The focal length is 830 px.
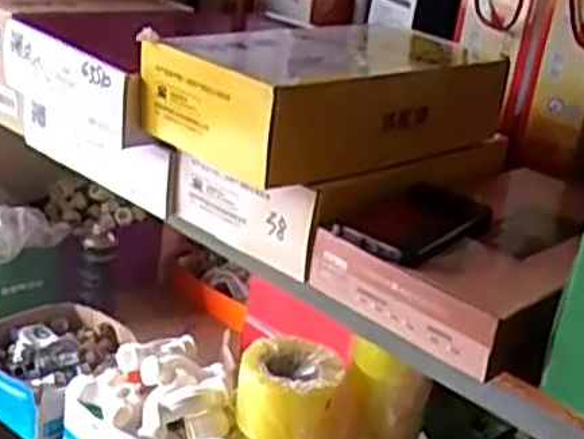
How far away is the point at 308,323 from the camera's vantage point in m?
1.403

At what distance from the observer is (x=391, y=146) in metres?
0.746

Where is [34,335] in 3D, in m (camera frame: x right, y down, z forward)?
(-0.396, 0.179, 1.293)

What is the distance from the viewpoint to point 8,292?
144.2 cm

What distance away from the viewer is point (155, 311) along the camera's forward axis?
160.1cm

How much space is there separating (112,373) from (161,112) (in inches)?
21.47

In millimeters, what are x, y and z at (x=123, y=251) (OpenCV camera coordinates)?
(-319, 61, 1587)

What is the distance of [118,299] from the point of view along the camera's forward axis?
161.2cm

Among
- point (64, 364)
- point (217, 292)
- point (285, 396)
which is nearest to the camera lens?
point (285, 396)

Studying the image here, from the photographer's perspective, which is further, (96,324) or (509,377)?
(96,324)

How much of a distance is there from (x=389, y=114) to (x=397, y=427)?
539mm

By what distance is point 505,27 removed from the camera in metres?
1.040

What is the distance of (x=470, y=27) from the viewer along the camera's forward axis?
1082 mm

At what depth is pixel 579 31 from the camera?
977mm

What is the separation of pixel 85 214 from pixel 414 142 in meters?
0.917

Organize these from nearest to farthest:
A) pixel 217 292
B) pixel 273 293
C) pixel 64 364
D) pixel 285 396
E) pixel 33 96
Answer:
pixel 33 96 → pixel 285 396 → pixel 64 364 → pixel 273 293 → pixel 217 292

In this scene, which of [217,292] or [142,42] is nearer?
[142,42]

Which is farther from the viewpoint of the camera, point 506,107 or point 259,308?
point 259,308

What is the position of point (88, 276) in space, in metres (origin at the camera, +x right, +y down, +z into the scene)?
(-0.351, 0.098, 1.443)

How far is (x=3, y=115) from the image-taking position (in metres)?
0.980

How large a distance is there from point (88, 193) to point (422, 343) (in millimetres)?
1034

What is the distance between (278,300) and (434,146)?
26.55 inches

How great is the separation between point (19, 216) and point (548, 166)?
0.877m
